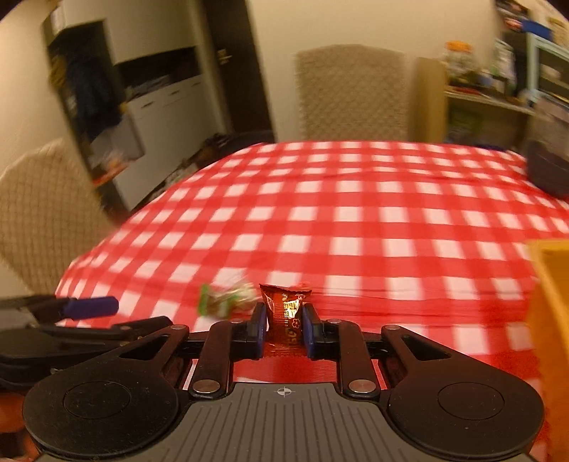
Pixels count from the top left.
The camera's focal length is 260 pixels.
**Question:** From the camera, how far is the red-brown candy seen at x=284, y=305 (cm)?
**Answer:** 13.7 cm

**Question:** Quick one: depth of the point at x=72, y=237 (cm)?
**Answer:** 66.5 cm

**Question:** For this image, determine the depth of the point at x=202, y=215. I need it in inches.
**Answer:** 13.9 in

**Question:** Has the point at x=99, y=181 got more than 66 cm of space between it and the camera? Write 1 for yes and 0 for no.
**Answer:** 1

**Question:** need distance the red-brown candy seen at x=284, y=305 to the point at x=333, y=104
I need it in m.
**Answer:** 0.982 m

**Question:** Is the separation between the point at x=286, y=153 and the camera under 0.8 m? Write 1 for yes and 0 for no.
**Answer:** 1

